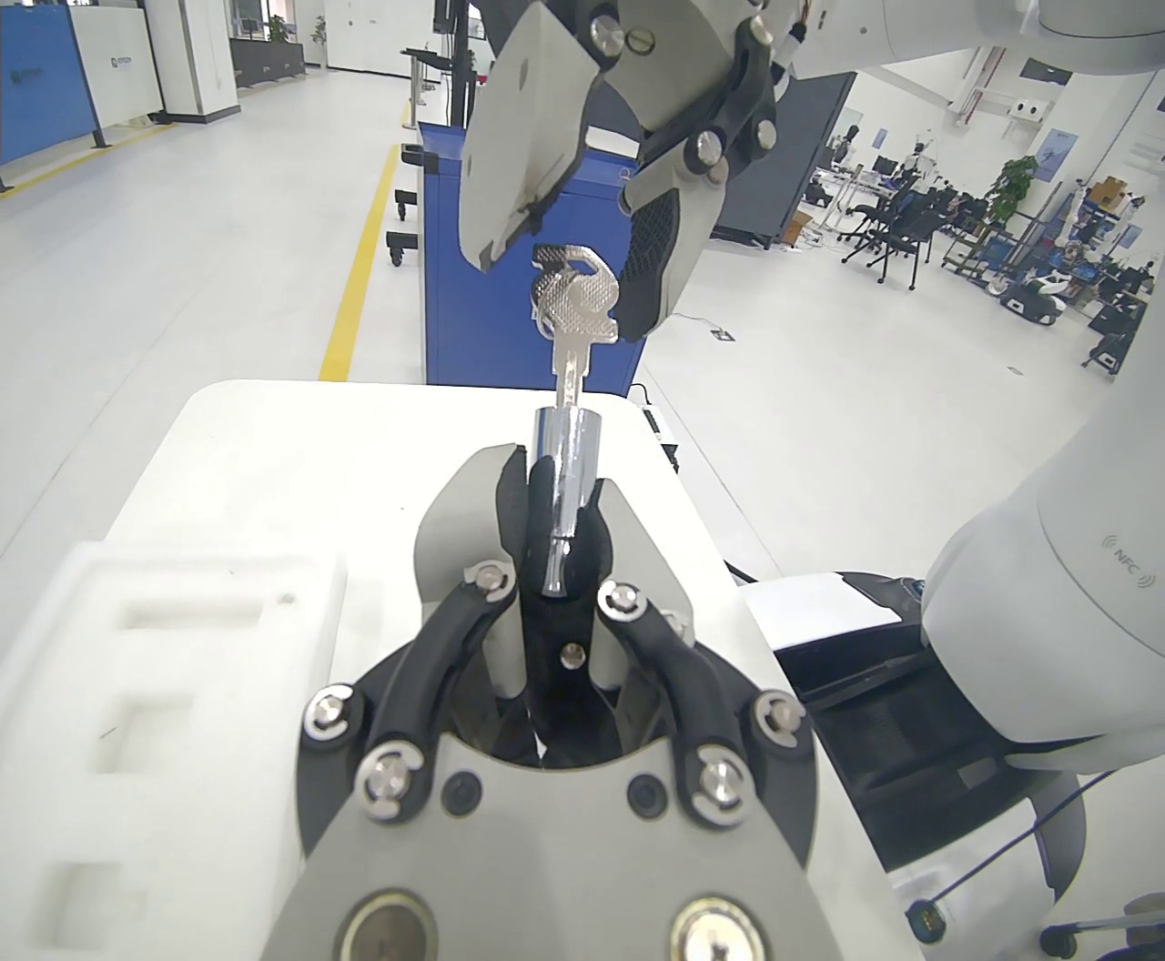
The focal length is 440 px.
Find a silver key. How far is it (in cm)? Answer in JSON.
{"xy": [572, 301], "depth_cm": 12.1}
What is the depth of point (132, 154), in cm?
330.1
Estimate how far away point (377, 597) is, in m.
0.378
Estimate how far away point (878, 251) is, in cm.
513.8
